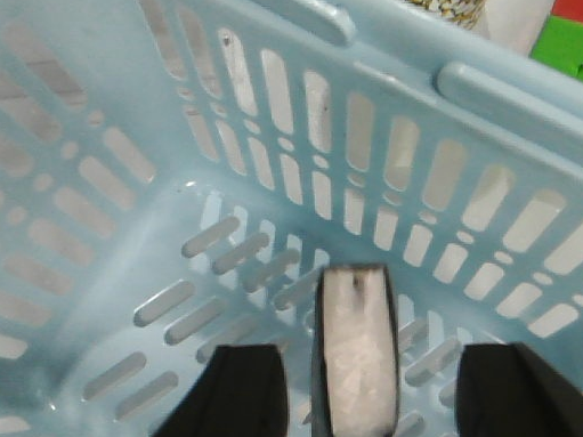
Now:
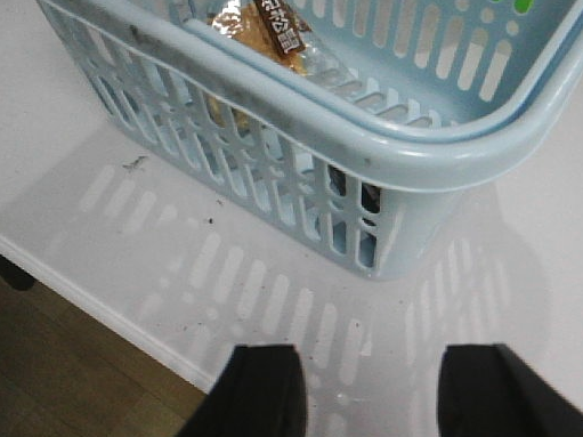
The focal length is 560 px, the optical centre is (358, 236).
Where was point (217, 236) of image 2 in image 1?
out of view
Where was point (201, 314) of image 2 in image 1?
out of view
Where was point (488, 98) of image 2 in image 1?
[541, 336]
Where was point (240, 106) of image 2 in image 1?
out of view
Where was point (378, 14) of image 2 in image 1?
[378, 226]
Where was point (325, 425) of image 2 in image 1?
out of view
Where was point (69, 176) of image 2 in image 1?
out of view
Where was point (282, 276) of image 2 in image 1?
out of view
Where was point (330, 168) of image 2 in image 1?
out of view
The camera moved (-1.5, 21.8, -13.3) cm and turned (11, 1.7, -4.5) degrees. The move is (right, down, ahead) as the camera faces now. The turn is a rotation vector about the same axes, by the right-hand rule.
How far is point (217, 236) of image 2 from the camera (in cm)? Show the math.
Match in image 1: out of view, so can't triangulate
Depth by eye ≈ 38.7 cm
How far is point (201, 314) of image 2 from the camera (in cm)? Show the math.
Match in image 1: out of view, so can't triangulate
Depth by eye ≈ 36.0 cm
